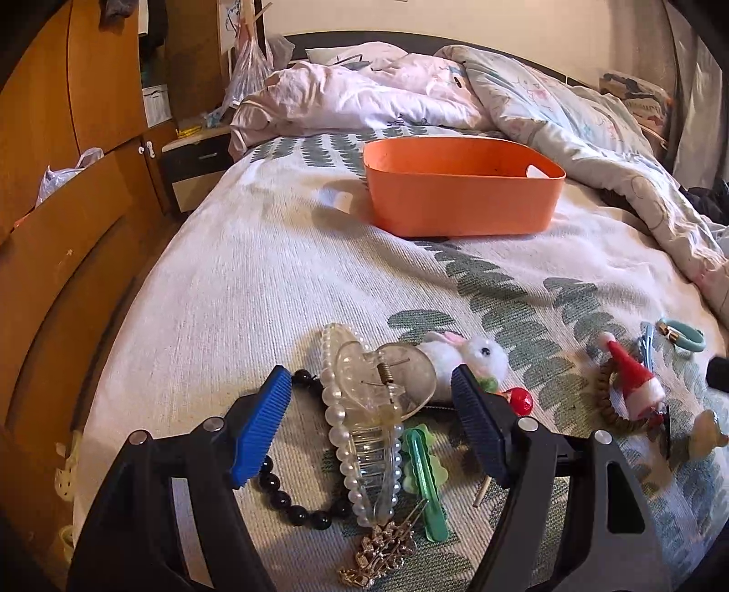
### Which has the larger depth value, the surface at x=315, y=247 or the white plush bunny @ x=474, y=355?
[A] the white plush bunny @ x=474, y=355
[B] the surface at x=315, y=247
[B]

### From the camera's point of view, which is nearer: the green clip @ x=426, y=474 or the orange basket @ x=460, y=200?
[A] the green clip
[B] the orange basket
[A]

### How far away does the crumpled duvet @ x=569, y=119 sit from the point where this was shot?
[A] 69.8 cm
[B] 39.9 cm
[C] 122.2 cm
[A]

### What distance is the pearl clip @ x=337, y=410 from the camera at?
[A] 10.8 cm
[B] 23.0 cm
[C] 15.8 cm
[A]

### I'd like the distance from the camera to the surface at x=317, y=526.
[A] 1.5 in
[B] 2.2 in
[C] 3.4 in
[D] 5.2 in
[C]

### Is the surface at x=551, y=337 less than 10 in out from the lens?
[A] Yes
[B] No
[A]

